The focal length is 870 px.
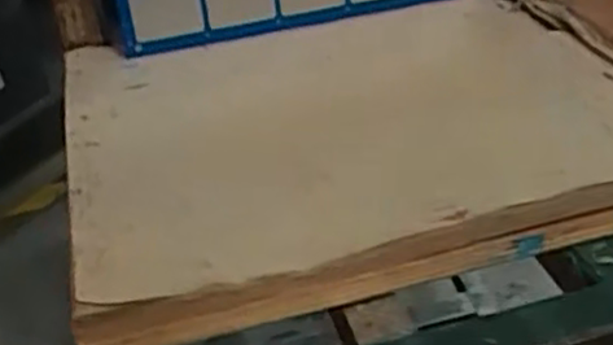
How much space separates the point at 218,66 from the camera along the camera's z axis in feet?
2.028

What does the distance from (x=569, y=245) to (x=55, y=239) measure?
828 mm

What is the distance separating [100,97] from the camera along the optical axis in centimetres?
58.4

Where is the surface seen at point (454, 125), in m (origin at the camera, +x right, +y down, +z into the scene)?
(0.088, -0.028, 0.515)

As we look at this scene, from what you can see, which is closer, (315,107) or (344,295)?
(344,295)

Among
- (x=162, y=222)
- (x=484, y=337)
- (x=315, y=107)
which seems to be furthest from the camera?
(x=315, y=107)

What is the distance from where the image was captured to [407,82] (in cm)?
55.9

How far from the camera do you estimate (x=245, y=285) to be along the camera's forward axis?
1.376 ft

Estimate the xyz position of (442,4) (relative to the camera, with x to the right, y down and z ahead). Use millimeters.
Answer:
(106, -130, 667)

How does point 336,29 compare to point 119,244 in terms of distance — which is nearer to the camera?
point 119,244

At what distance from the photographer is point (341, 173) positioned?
48.3cm

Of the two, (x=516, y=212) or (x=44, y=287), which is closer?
(x=516, y=212)

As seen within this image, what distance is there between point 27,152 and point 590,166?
857mm

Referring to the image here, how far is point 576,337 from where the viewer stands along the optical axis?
405 millimetres

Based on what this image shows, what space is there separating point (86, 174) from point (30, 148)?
26.24 inches

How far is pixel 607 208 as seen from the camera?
0.451 m

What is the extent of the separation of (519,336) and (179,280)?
160mm

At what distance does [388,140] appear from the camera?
20.03 inches

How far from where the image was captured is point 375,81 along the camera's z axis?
563 mm

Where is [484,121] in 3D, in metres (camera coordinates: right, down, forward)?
(0.105, -0.030, 0.510)

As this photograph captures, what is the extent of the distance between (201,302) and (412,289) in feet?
0.347

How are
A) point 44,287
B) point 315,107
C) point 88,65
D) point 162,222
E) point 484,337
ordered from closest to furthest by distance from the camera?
1. point 484,337
2. point 162,222
3. point 315,107
4. point 88,65
5. point 44,287

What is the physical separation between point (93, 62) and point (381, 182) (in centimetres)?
25.9
